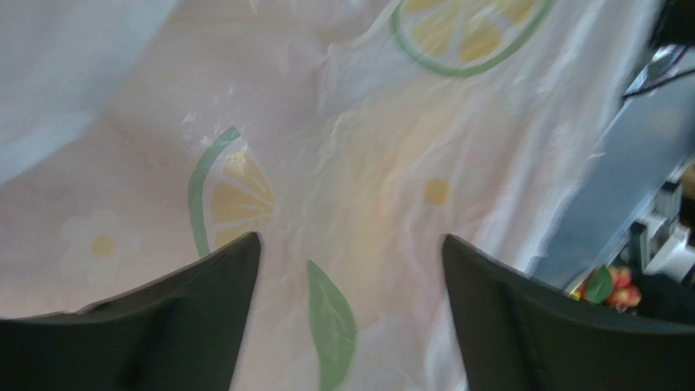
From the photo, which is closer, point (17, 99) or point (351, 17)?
point (17, 99)

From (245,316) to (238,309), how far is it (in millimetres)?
12

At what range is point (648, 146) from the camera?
1.949 ft

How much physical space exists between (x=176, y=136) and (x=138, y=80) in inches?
1.32

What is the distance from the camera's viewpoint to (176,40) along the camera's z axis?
0.176 m

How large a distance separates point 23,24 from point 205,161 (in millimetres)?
96

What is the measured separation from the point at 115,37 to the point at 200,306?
14.4cm

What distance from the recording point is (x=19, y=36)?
146 mm

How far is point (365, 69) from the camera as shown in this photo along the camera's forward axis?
0.236 meters

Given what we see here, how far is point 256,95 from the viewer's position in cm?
21.0

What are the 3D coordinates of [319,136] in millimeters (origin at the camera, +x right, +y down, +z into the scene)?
(-23, -43, 242)

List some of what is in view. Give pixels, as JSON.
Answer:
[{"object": "green leaf", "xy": [330, 326]}]

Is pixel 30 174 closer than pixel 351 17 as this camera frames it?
Yes

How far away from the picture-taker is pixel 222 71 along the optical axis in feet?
0.638

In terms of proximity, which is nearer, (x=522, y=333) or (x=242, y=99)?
(x=522, y=333)

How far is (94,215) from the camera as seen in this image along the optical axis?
0.192 metres

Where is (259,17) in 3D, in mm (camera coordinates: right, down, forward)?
(-51, -100, 192)

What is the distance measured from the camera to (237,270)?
0.119 metres
